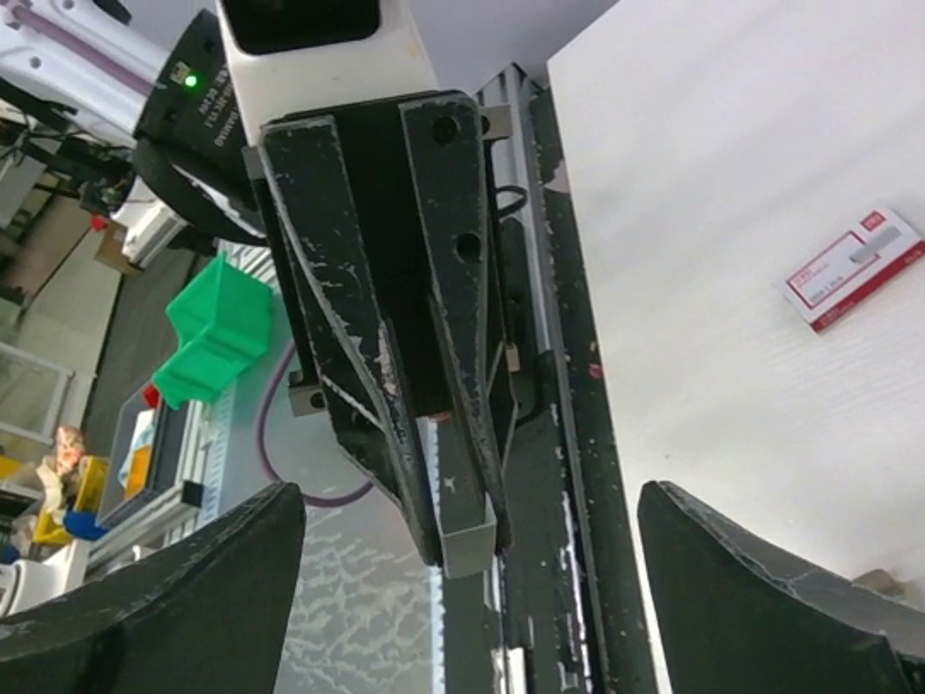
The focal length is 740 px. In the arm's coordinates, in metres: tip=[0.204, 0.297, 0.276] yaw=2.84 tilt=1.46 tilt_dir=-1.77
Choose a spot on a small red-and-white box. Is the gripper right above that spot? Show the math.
Small red-and-white box: pixel (879, 246)
Spot straight below the gripper: (876, 680)
Error right in the picture ≈ 0.059 m
Error up in the picture ≈ 0.208 m
Picture right, in the arm's axes = (cos(yaw), sin(yaw)) = (cos(2.84), sin(2.84)) = (-0.955, 0.297)
Picture up, in the arm's axes = (-sin(yaw), cos(yaw)) = (-0.297, -0.955)
Move = error right × picture right + error up × picture up = 0.059 × (-0.955, 0.297) + 0.208 × (-0.297, -0.955) = (-0.118, -0.181) m
Goal = tip + move = (0.204, 0.297) + (-0.118, -0.181) = (0.086, 0.116) m
Distance to move = √((-0.118)² + (-0.181)²) = 0.216 m
Lined up (within 0.02 m)? 0.216 ≥ 0.02, so no
